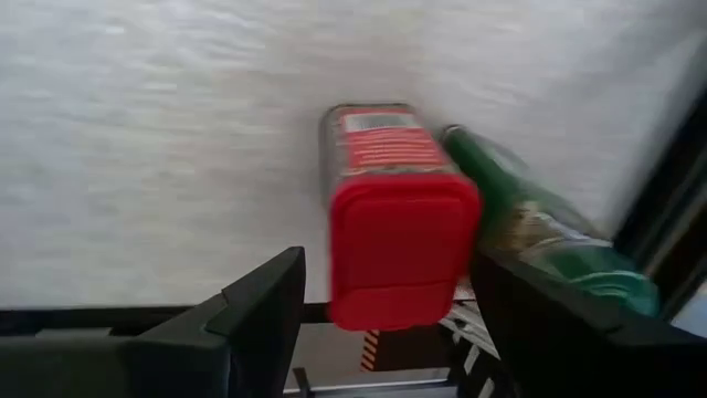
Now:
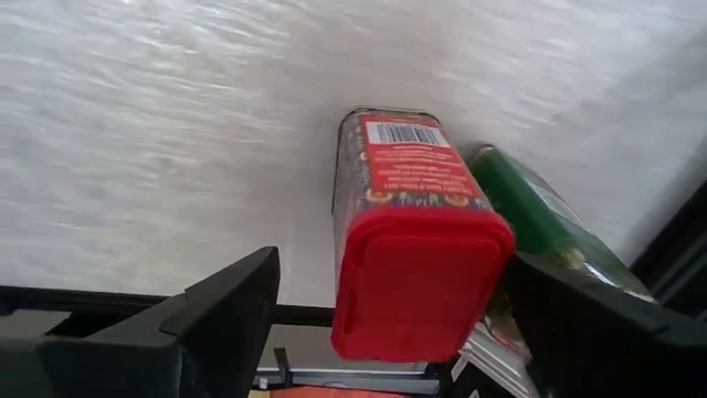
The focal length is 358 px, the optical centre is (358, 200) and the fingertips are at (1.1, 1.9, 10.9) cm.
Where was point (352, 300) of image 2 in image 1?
[340, 268]
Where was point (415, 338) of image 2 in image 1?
[404, 302]
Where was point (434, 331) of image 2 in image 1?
[421, 292]
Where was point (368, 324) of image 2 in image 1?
[359, 291]
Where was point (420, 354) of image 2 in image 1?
[410, 318]
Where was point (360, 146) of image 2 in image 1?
[339, 135]
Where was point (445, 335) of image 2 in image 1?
[432, 295]
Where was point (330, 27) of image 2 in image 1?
[302, 35]
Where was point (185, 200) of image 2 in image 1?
[186, 210]
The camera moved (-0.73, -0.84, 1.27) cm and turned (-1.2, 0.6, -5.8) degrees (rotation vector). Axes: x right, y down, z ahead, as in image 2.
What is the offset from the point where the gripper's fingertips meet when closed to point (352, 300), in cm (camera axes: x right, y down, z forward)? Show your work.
Match in image 1: (340, 268)
Lens distortion: small
With the camera's turn undone = (340, 268) rotated by (1.2, -0.6, 5.8) degrees = (330, 258)
Shift in y = 258 - 300 = -42 px
Pixels from centre = 258 - 200 = 58 px
Depth = (focal length * move down - pixels from centre * move ahead) / shift = (358 * (-0.84) - 58 * 1.27) / (-42) = (-300.72 - 73.66) / (-42) = -374.38 / (-42) = 8.9 cm
Right of the camera = (x - centre x) * depth / focal length = (352 - 358) * 8.9 / 358 = -0.1 cm
Down from the camera = (y - centre y) * depth / focal length = (300 - 200) * 8.9 / 358 = 2.5 cm
From the fingertips = (right, down, depth) - fingertips = (-0.1, 2.5, 8.9) - (1.1, 1.9, 10.9) = (-1.2, 0.6, -2.0) cm
Between the fingers? yes
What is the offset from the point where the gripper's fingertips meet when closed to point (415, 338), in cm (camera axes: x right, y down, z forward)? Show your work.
Match in image 1: (404, 302)
Lens distortion: small
With the camera's turn undone = (404, 302) rotated by (1.2, -0.6, 5.8) degrees = (390, 298)
Shift in y = 298 - 338 = -40 px
Pixels from centre = 298 - 200 = 98 px
Depth = (focal length * move down - pixels from centre * move ahead) / shift = (358 * (-0.84) - 98 * 1.27) / (-40) = (-300.72 - 124.46) / (-40) = -425.18 / (-40) = 10.6 cm
Right of the camera = (x - centre x) * depth / focal length = (415 - 358) * 10.6 / 358 = 1.7 cm
Down from the camera = (y - centre y) * depth / focal length = (338 - 200) * 10.6 / 358 = 4.1 cm
From the fingertips = (right, down, depth) - fingertips = (1.7, 4.1, 10.6) - (1.1, 1.9, 10.9) = (0.6, 2.2, -0.3) cm
Between the fingers? no
